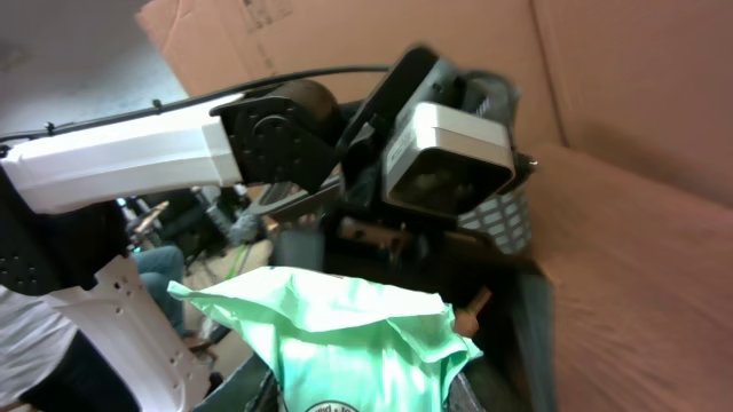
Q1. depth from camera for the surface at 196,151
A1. 24.6 cm

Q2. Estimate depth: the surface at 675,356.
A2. 39.6 cm

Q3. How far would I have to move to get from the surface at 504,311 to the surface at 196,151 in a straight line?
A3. 20.9 cm

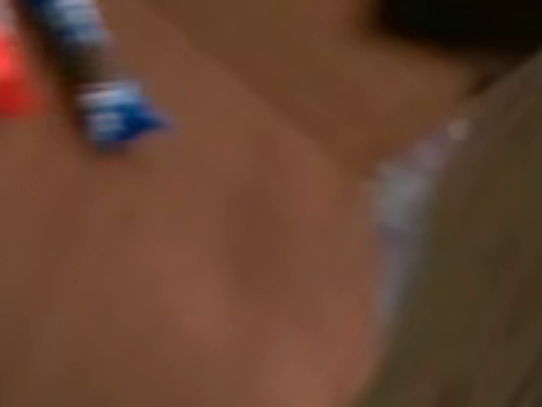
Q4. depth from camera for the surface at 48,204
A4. 58.3 cm

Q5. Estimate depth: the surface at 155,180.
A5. 69.2 cm

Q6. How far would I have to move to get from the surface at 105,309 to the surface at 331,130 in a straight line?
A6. 46.0 cm

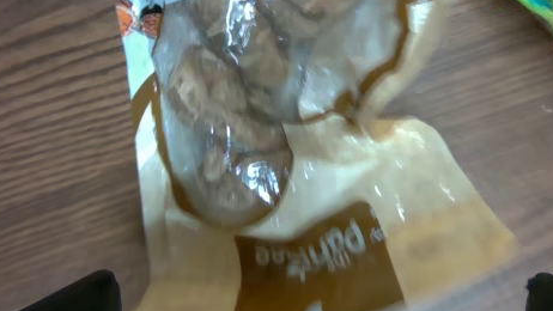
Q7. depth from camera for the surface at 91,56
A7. 18.4 cm

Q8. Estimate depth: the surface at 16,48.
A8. 18.5 cm

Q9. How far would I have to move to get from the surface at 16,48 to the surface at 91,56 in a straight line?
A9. 3.3 cm

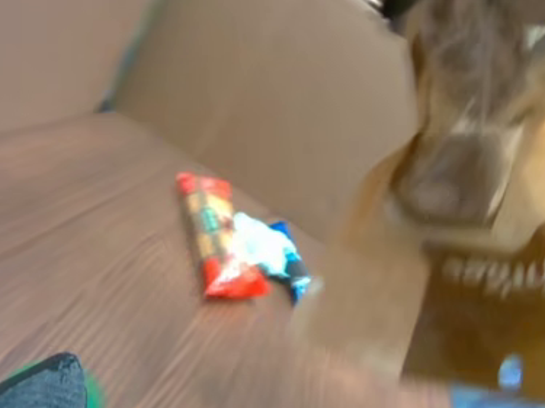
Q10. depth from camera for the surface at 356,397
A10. 62.9 cm

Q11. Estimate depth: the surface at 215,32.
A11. 90.7 cm

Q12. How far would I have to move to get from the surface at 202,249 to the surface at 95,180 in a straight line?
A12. 19.7 cm

